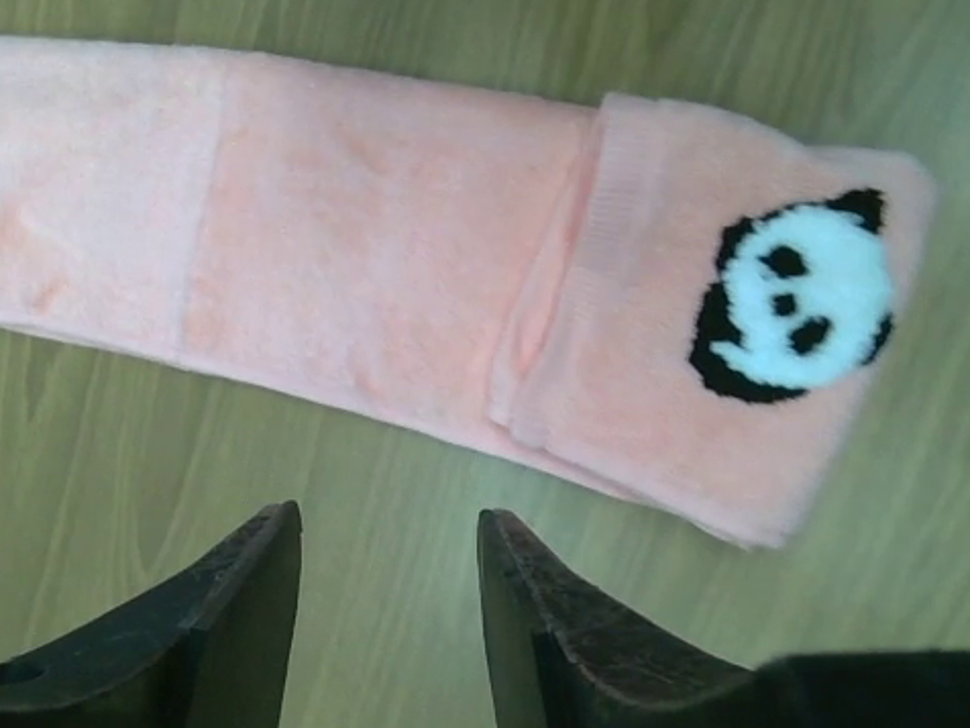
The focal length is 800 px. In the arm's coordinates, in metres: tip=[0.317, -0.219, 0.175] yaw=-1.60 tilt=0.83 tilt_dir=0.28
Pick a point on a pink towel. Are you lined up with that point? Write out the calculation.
Pink towel: pixel (630, 298)
Going straight down, the gripper lands at: (531, 435)
Gap right in the picture ~ 0.034 m
Gap up in the picture ~ 0.047 m
Picture right, in the arm's axes = (cos(yaw), sin(yaw)) = (cos(-1.60), sin(-1.60)) = (-0.029, -1.000)
Picture up, in the arm's axes = (-sin(yaw), cos(yaw)) = (1.000, -0.029)
Move = gap right * picture right + gap up * picture up = 0.034 * (-0.029, -1.000) + 0.047 * (1.000, -0.029) = (0.046, -0.035) m
New position = tip + move = (0.317, -0.219) + (0.046, -0.035) = (0.363, -0.254) m
Distance to move = sqrt(0.046**2 + (-0.035)**2) = 0.058 m
Lined up (within 0.02 m)? 0.058 >= 0.02, so no
